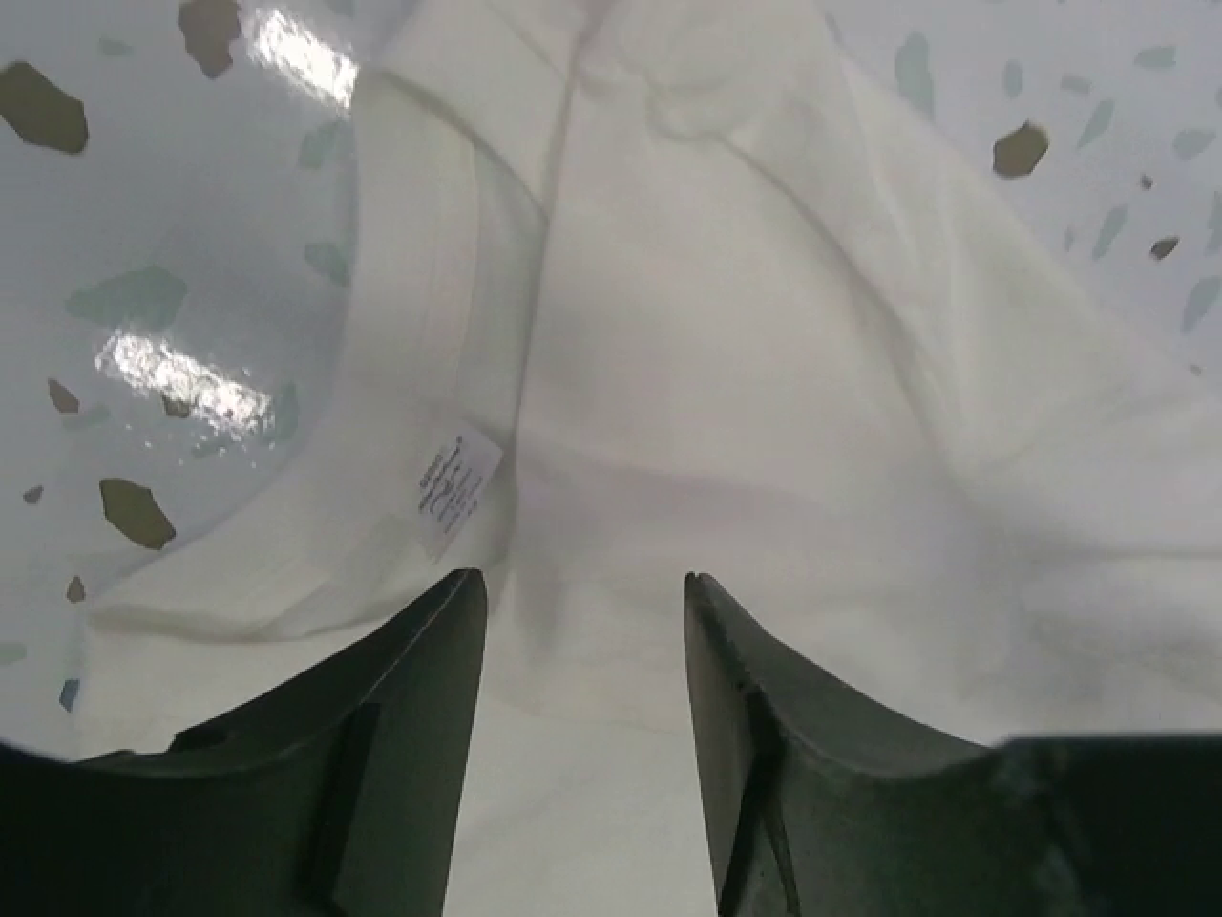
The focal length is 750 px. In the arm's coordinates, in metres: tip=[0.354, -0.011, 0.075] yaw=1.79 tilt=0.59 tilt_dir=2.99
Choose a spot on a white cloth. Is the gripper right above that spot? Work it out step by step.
White cloth: pixel (821, 386)
Where the gripper would land: (536, 486)
Gap right in the image ≈ 0.086 m
Gap up in the image ≈ 0.025 m
Image right, in the arm's axes = (cos(yaw), sin(yaw)) = (cos(1.79), sin(1.79)) = (-0.217, 0.976)
Image up, in the arm's axes = (-sin(yaw), cos(yaw)) = (-0.976, -0.217)
Move = gap right × image right + gap up × image up = 0.086 × (-0.217, 0.976) + 0.025 × (-0.976, -0.217) = (-0.043, 0.079) m
Goal = tip + move = (0.354, -0.011) + (-0.043, 0.079) = (0.311, 0.068) m
Length of the move = √((-0.043)² + 0.079²) = 0.090 m
Lined up (within 0.02 m)? 0.090 ≥ 0.02, so no
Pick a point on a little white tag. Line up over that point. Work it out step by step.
Little white tag: pixel (464, 463)
Where the gripper would land: (536, 486)
Gap right in the image ≈ -0.019 m
Gap up in the image ≈ 0.008 m
Image right, in the arm's axes = (cos(yaw), sin(yaw)) = (cos(1.79), sin(1.79)) = (-0.217, 0.976)
Image up, in the arm's axes = (-sin(yaw), cos(yaw)) = (-0.976, -0.217)
Move = gap right × image right + gap up × image up = -0.019 × (-0.217, 0.976) + 0.008 × (-0.976, -0.217) = (-0.004, -0.020) m
Goal = tip + move = (0.354, -0.011) + (-0.004, -0.020) = (0.350, -0.031) m
Length of the move = √((-0.004)² + (-0.020)²) = 0.02040 m
Lined up already (within 0.02 m)? 0.02040 ≥ 0.02, so no
